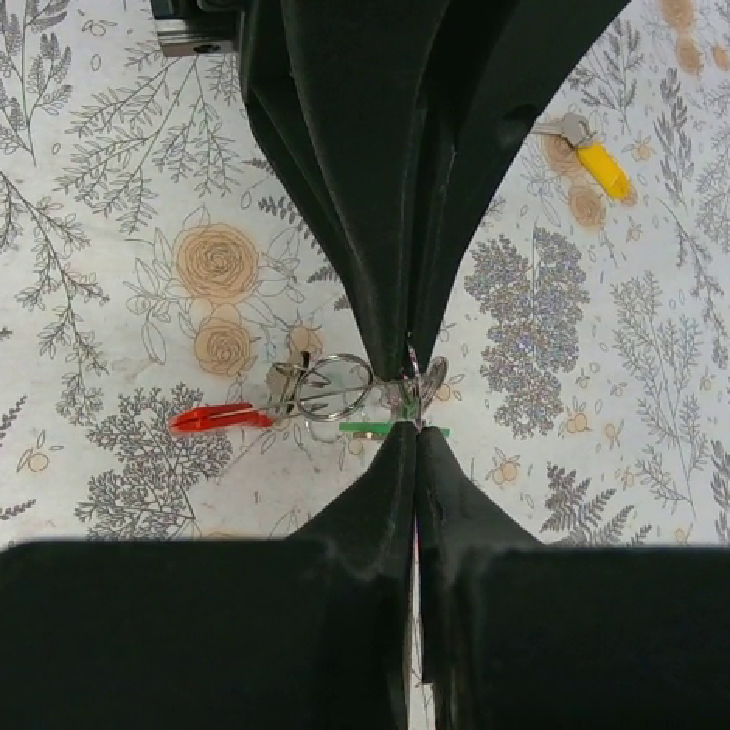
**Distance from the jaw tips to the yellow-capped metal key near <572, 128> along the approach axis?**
29.1 centimetres.

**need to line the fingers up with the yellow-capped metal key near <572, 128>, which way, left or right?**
Right.

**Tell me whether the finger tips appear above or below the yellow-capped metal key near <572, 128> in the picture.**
Below.

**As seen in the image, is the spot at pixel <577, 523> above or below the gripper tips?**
Below.

